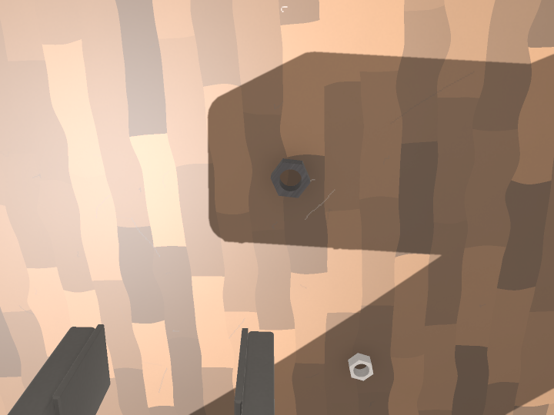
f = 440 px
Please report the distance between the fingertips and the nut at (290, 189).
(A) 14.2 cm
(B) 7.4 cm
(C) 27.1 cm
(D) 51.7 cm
(B)

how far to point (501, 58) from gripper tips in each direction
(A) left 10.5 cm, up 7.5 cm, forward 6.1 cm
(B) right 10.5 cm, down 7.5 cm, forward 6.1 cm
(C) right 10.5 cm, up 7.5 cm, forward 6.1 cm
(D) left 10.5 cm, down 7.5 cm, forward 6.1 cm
(C)

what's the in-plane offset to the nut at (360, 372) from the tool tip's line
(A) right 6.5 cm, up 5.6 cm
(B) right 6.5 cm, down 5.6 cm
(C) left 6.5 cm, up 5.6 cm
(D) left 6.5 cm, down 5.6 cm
(B)

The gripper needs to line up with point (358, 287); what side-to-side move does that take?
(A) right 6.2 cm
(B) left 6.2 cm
(A)

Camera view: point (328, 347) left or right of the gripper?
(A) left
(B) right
(B)

